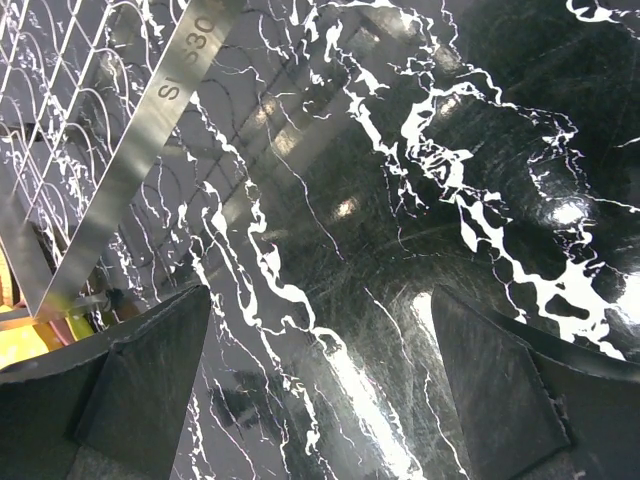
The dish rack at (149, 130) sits 17.0 centimeters from the gripper's fingertips.
